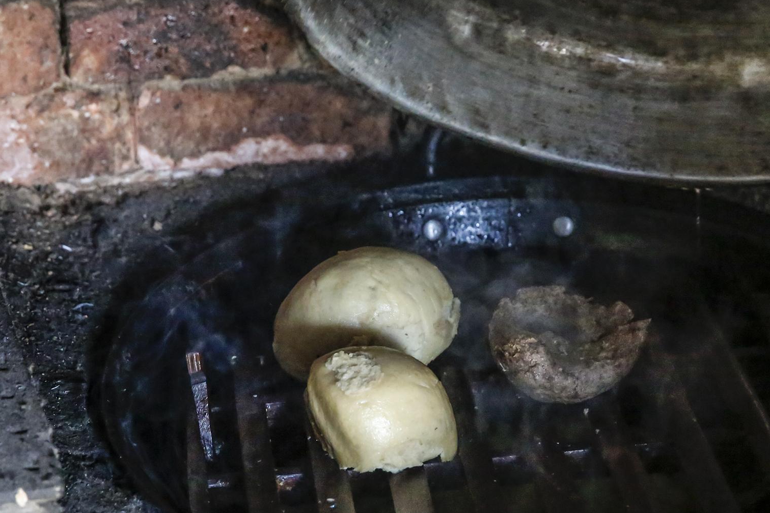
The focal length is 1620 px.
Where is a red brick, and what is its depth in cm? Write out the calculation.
Position in the image: (255, 124)
Endpoints: (138, 126), (388, 122)
Apparent size = sqrt((388 - 138)^2 + (126 - 122)^2) = 250 px
Physical size ≈ 17.2 cm
Distance = focal length * physical size / apparent size = 1620 * 17.2 / 250 = 111.5 cm
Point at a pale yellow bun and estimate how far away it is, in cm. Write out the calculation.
Position in the image: (365, 307)
Endpoints: (277, 322), (454, 295)
Apparent size = sqrt((454 - 277)^2 + (322 - 295)^2) = 179 px
Physical size ≈ 10.7 cm
Distance = focal length * physical size / apparent size = 1620 * 10.7 / 179 = 96.8 cm
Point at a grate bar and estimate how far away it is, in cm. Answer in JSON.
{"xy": [760, 431], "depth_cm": 98.4}
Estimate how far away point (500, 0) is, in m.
0.922
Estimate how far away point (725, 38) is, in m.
0.914
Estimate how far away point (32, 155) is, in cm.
108.3
